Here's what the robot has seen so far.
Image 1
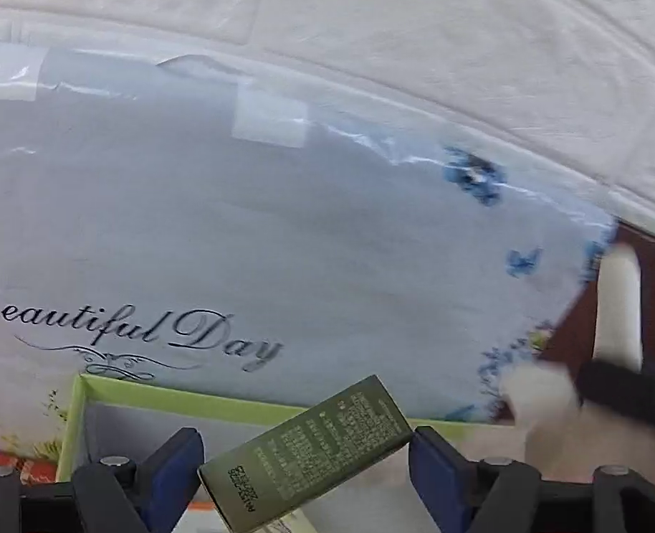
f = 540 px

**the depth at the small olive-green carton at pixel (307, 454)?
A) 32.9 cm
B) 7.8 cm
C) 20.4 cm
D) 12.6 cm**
D

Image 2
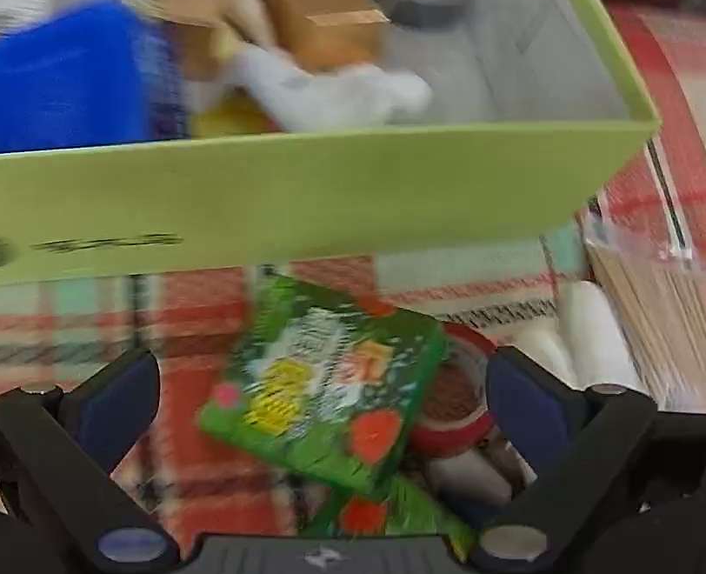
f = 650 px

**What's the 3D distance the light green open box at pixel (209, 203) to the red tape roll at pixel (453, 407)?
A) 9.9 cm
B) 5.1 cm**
A

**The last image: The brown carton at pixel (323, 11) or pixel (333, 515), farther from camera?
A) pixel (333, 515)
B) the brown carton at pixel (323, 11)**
B

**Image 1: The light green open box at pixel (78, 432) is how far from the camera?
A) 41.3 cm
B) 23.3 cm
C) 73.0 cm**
B

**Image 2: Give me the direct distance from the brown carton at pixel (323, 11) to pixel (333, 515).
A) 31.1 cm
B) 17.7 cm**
B

